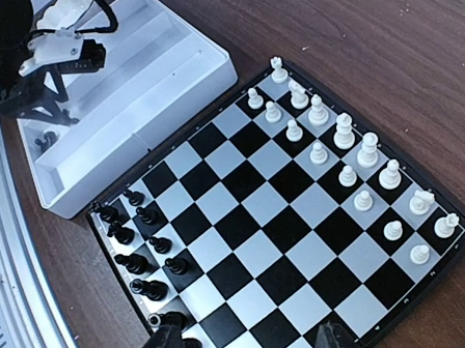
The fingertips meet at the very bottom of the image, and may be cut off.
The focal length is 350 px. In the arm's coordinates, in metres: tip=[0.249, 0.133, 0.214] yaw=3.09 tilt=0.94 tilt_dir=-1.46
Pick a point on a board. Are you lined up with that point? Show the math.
Board: at (291, 210)
Going straight down, the gripper lands at: (302, 337)
Gap right in the picture ≈ -0.004 m
Gap up in the picture ≈ 0.110 m
Picture right, in the arm's axes = (cos(yaw), sin(yaw)) = (cos(3.09), sin(3.09)) = (-0.999, 0.052)
Picture up, in the arm's axes = (-sin(yaw), cos(yaw)) = (-0.052, -0.999)
Move = gap right × picture right + gap up × picture up = -0.004 × (-0.999, 0.052) + 0.110 × (-0.052, -0.999) = (-0.002, -0.110) m
New position = tip + move = (0.249, 0.133) + (-0.002, -0.110) = (0.247, 0.023) m
Distance to move = √((-0.002)² + (-0.110)²) = 0.110 m
Lined up (within 0.02 m)? 0.110 ≥ 0.02, so no
